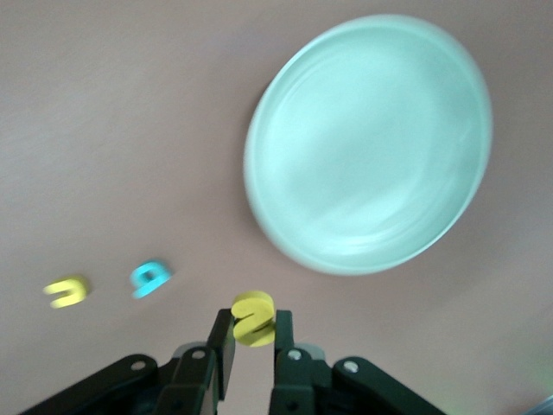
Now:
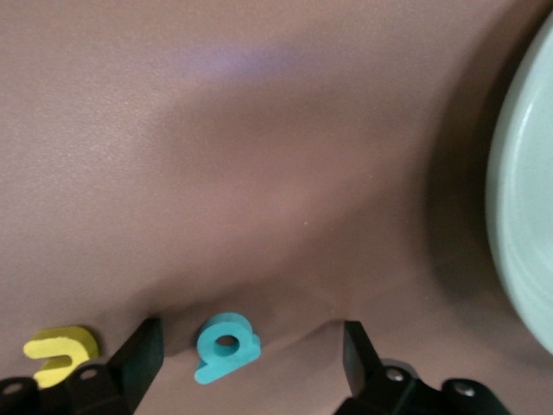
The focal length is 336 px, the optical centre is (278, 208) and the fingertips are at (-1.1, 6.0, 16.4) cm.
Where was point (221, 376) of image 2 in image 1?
[146, 294]
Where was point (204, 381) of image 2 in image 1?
[139, 296]
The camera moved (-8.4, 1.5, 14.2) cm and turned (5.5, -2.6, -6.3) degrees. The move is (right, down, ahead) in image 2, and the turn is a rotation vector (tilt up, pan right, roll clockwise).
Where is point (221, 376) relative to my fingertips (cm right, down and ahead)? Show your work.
Same point in image 1: (146, 294)
Lens distortion: small
Without the rotation = (146, 294) rotated by (-5.5, 2.6, 6.3) degrees = (150, 313)
Shift in x = 150 - 221 = -71 px
Pixels from centre = 150 - 278 = -128 px
Depth = (focal length · move right - pixels from centre · move ahead) / shift = (336 · (-8.4) - (-128) · 14.2) / (-71) = (-2822.4 - (-1817.6)) / (-71) = -1004.8 / (-71) = 14.2 cm
Right of the camera = (x - centre x) · depth / focal length = (221 - 278) · 14.2 / 336 = -2.4 cm
Down from the camera = (y - centre y) · depth / focal length = (376 - 208) · 14.2 / 336 = 7.1 cm
Offset = (right, down, depth) - fingertips = (-2.4, 7.1, 14.2) - (-1.1, 6.0, 16.4) = (-1.3, 1.1, -2.2) cm
Is that point where the fingertips would close? yes
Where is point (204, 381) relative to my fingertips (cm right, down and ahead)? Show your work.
Same point in image 1: (139, 296)
Lens distortion: small
Without the rotation = (139, 296) rotated by (-5.5, 2.6, 6.3) degrees = (142, 314)
Shift in y = 314 - 381 = -67 px
Pixels from centre = 314 - 208 = 106 px
Depth = (focal length · move down - pixels from centre · move ahead) / shift = (336 · 1.5 - 106 · 14.2) / (-67) = (504 - 1505.2) / (-67) = -1001.2 / (-67) = 14.9 cm
Right of the camera = (x - centre x) · depth / focal length = (204 - 278) · 14.9 / 336 = -3.3 cm
Down from the camera = (y - centre y) · depth / focal length = (381 - 208) · 14.9 / 336 = 7.7 cm
Offset = (right, down, depth) - fingertips = (-3.3, 7.7, 14.9) - (-1.1, 6.0, 16.4) = (-2.2, 1.7, -1.5) cm
Is that point where the fingertips would close? maybe
